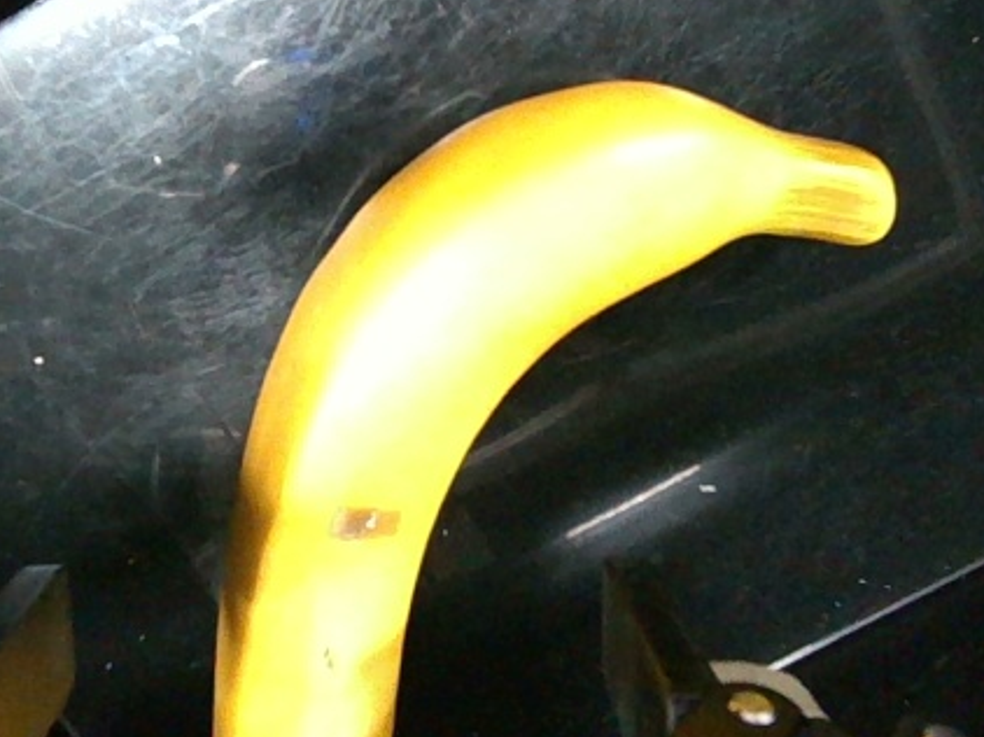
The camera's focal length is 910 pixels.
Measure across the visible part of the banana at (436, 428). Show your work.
True span ≈ 13.7 cm
Edge pixels: (215, 674), (726, 108)
Span in pixels = √((726 − 215)² + (674 − 108)²) = 763 px
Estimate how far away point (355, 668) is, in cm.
15.8
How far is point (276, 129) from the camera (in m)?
0.171
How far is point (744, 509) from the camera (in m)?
0.200
